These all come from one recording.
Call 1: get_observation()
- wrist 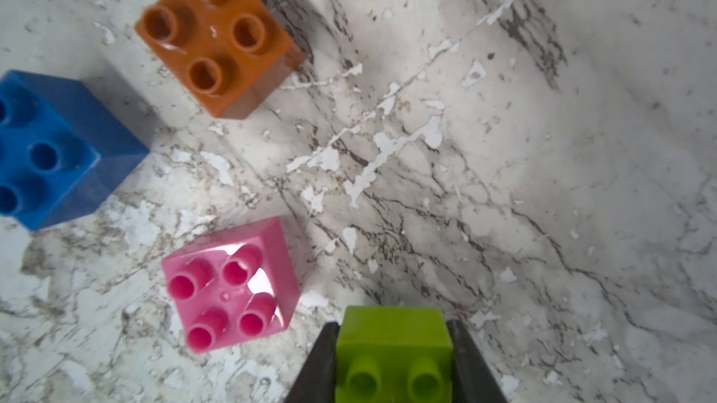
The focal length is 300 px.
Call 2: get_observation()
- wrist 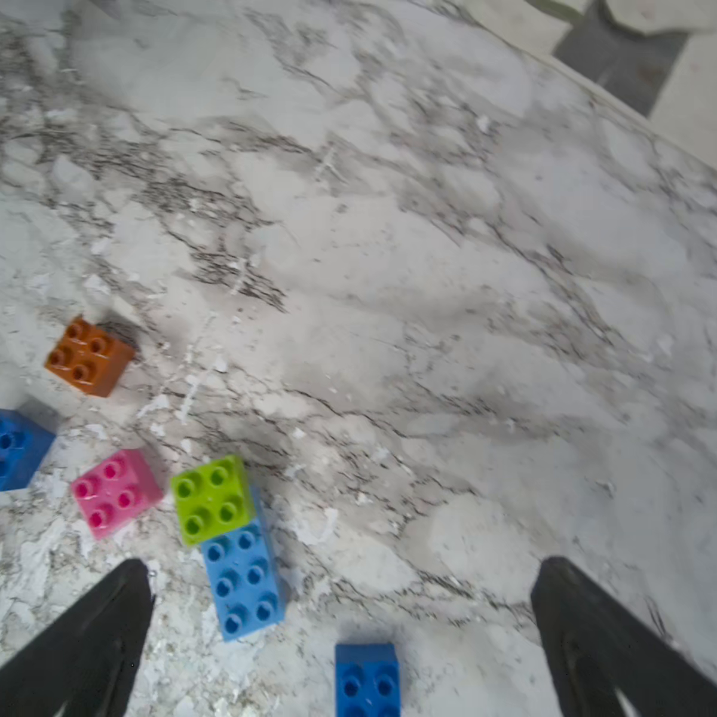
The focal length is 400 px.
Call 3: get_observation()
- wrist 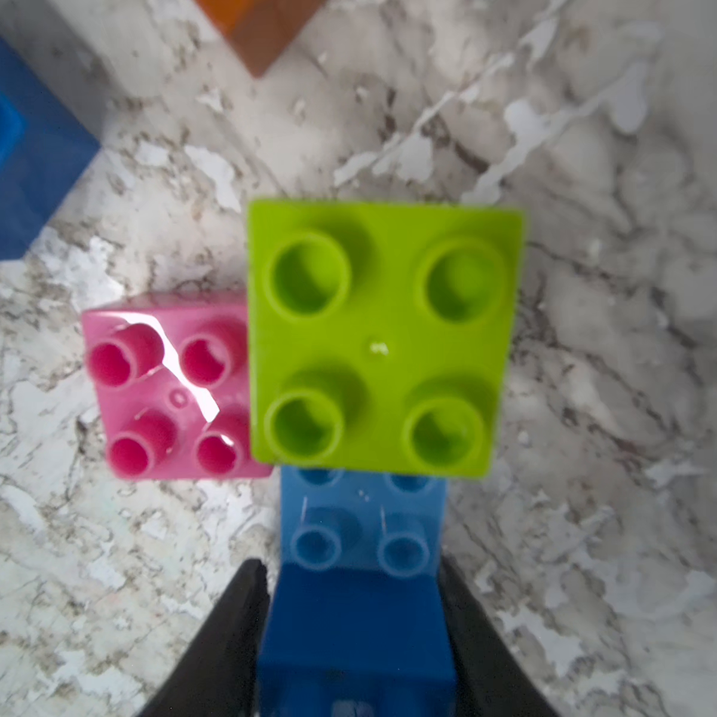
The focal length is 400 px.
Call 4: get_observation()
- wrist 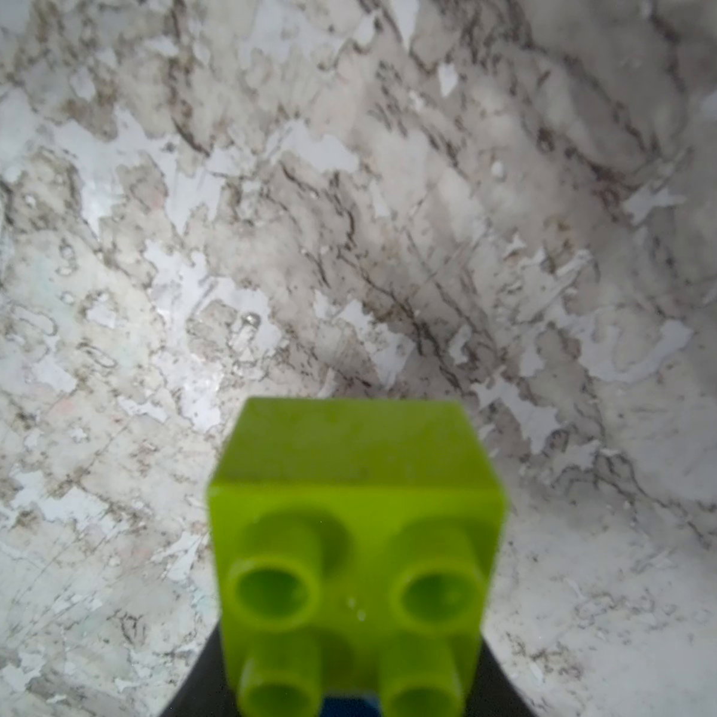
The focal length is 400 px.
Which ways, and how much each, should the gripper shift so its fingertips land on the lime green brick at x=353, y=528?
Right 0.2 cm, then up 4.4 cm, then back 2.3 cm.
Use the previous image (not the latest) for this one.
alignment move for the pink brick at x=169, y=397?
Left 3.0 cm, then up 4.9 cm.
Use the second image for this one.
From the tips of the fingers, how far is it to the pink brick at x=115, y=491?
About 16.2 cm.
